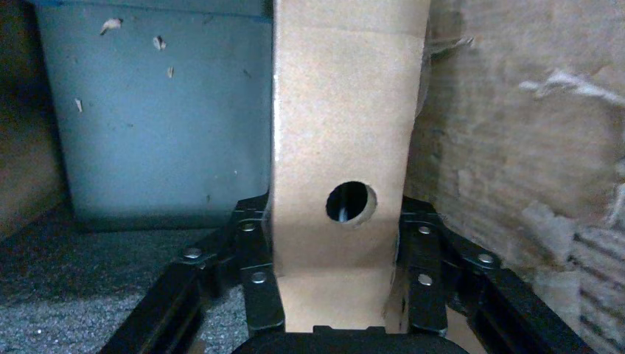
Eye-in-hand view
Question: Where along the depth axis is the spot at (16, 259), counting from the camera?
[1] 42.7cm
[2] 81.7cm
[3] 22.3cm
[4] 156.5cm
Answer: 3

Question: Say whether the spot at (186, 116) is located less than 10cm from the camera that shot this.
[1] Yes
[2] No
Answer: 2

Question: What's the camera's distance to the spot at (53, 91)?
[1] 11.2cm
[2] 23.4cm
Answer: 2

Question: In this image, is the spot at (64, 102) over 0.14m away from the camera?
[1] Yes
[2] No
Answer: 1

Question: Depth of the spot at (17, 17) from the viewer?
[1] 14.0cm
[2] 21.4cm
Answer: 2

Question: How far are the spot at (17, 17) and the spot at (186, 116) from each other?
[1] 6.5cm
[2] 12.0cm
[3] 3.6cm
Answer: 2

